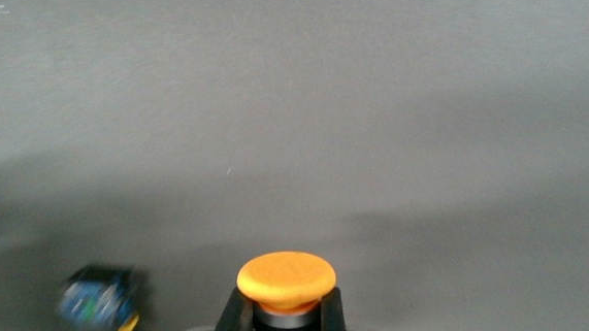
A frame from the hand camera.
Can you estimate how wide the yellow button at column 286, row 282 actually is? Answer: My estimate is 1.5 inches.
